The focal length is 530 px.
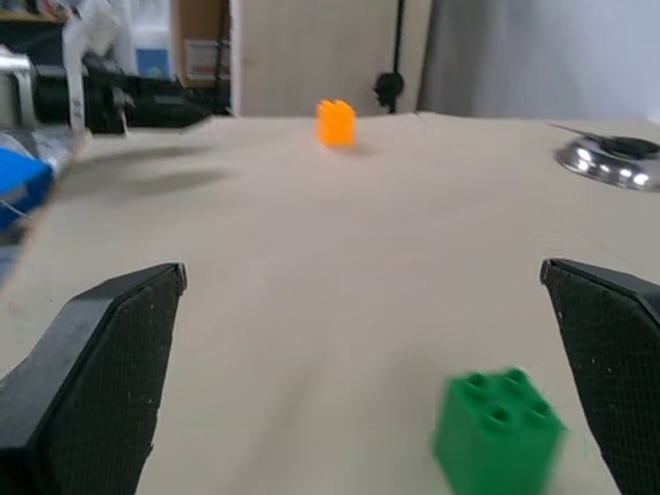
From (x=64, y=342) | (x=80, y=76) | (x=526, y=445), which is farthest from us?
(x=80, y=76)

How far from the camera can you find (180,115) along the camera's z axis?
47.8cm

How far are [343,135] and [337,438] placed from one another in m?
0.391

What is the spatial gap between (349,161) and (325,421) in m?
0.365

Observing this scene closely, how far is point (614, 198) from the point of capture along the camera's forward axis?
0.498 metres

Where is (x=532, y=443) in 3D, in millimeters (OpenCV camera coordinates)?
(71, 68, 181)

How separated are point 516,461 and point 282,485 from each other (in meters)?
0.086

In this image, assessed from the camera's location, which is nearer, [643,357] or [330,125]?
[643,357]

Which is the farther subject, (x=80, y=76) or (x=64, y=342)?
(x=80, y=76)

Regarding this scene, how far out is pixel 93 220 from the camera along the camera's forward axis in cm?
39.2

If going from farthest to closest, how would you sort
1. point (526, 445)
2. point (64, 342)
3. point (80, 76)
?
point (80, 76)
point (526, 445)
point (64, 342)

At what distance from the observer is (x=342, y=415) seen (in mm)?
231

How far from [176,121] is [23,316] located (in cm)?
24.7

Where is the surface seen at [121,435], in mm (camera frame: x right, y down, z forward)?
(-29, 26, 73)

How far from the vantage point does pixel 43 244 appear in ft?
1.174

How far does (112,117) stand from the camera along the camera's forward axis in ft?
1.463

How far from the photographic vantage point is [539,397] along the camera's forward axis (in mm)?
190

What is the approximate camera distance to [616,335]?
0.077 meters

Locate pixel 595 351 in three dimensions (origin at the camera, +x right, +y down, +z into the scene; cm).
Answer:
(4.3, 1.7, 8.4)

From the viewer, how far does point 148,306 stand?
3.38 inches

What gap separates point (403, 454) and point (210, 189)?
1.000ft

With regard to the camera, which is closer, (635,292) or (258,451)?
(635,292)

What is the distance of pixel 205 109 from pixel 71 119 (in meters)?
0.117
